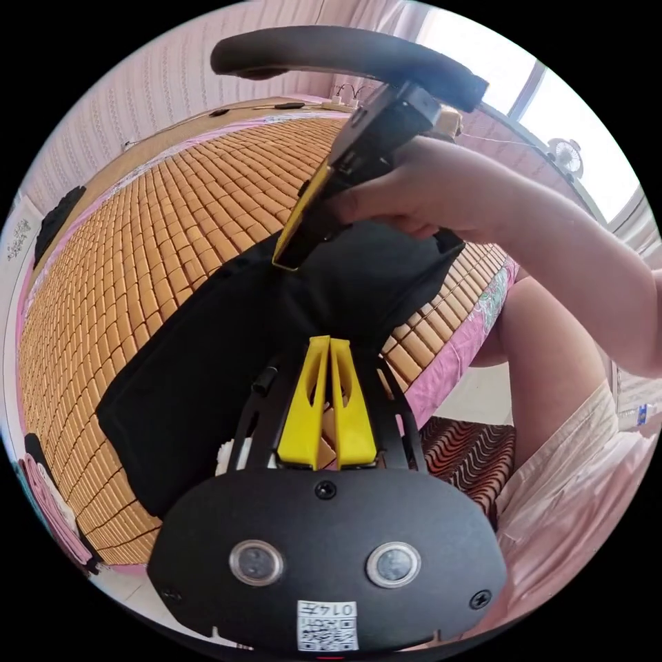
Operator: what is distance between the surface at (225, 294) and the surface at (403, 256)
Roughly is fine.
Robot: ~229 mm
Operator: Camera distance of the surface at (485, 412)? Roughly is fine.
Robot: Looks like 833 mm.
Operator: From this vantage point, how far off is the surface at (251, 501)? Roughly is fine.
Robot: It's 41 mm away.
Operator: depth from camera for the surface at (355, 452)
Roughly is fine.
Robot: Maybe 62 mm.
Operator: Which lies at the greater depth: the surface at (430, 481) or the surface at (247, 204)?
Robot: My answer is the surface at (247, 204).
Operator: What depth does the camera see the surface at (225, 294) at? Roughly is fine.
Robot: I'd say 192 mm.
